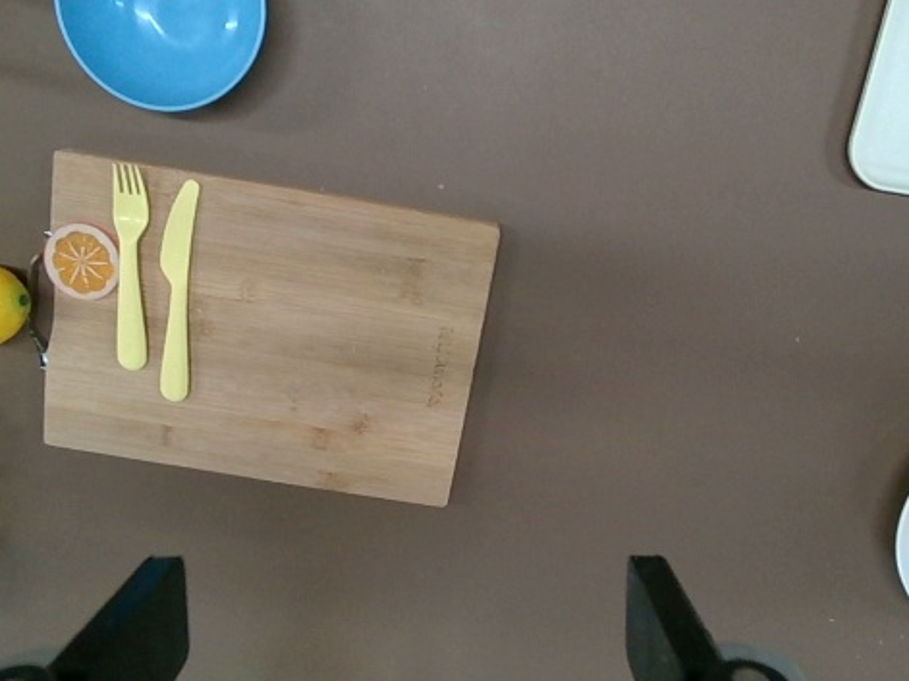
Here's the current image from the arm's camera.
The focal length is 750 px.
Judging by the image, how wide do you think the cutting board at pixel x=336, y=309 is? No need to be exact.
~32 cm.
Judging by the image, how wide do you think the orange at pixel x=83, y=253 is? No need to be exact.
~6 cm.
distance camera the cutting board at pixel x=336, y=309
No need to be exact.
~57 cm.
